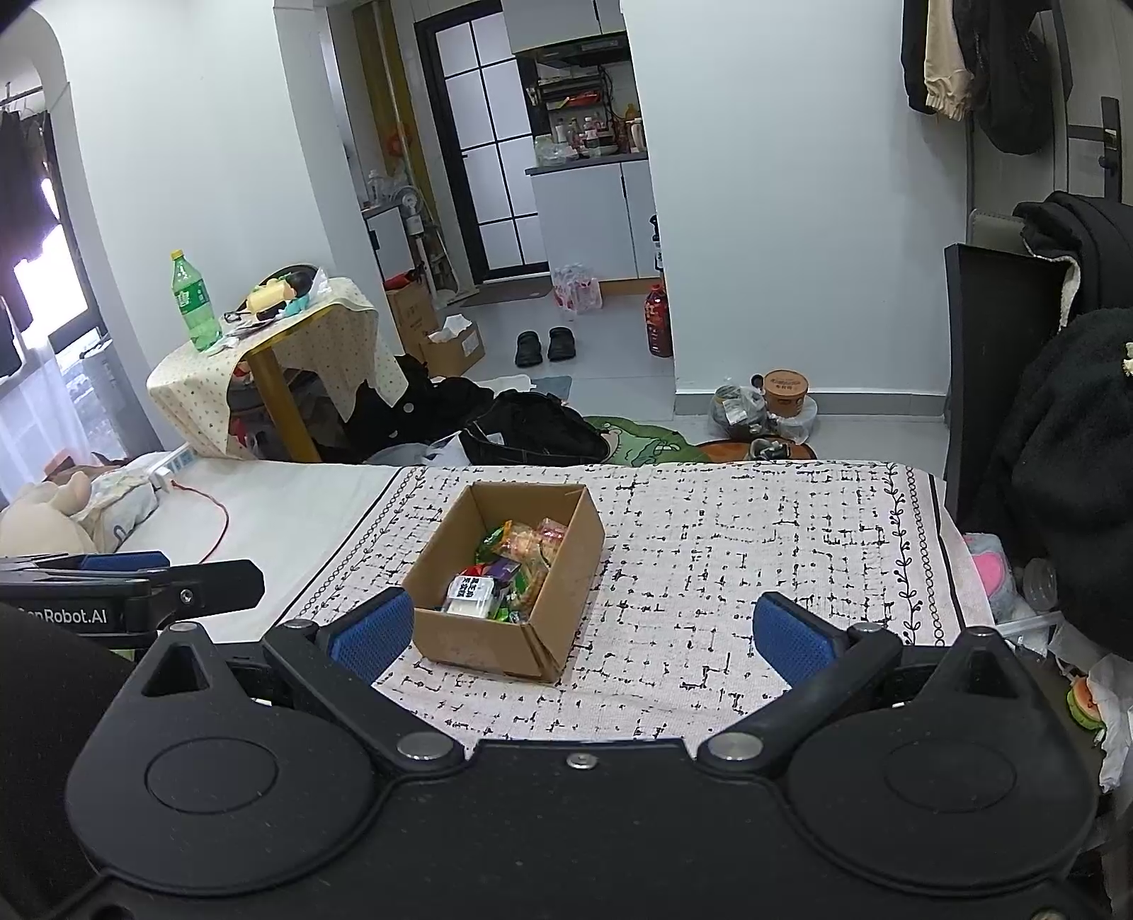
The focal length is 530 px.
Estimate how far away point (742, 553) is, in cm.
57.5
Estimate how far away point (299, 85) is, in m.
1.314
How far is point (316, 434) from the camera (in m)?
1.781
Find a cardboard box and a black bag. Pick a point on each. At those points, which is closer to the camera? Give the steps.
Cardboard box: pixel (532, 650), depth ≈ 45.6 cm
Black bag: pixel (540, 432), depth ≈ 143.5 cm
Compare the depths: 45.6 < 143.5
Closer to the camera: cardboard box
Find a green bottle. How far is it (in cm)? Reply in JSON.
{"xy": [195, 305], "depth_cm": 91.6}
